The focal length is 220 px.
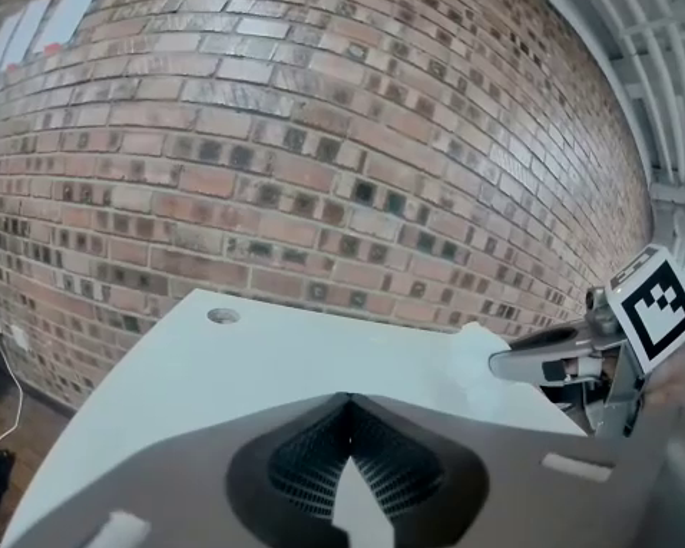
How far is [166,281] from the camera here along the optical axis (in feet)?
1.346

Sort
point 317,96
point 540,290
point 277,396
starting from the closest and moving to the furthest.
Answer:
1. point 277,396
2. point 317,96
3. point 540,290

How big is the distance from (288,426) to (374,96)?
55.1 cm

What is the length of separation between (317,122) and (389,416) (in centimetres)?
48.6

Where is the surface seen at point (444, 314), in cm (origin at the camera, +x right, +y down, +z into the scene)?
(29.8, 11.7, 58.4)

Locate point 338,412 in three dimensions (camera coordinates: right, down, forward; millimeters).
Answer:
(-2, 63, 87)

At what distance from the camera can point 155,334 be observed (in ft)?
0.810

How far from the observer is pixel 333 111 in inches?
15.25

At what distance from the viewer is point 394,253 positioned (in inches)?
19.73

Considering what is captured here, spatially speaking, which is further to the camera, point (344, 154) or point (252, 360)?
point (344, 154)

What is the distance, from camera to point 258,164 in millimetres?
391

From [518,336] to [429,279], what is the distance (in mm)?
559

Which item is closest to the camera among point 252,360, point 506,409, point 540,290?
point 252,360

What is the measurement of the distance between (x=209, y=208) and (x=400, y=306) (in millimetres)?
497

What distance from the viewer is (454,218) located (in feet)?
1.660

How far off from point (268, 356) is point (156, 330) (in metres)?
0.176

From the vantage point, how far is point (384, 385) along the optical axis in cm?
30.5

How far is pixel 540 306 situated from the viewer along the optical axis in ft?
2.258

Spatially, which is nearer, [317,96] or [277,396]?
[277,396]

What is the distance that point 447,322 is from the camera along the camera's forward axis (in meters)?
0.595

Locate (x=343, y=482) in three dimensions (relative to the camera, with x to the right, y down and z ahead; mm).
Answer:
(0, 190, 148)

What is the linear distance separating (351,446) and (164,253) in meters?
0.514

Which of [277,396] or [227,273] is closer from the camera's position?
[277,396]
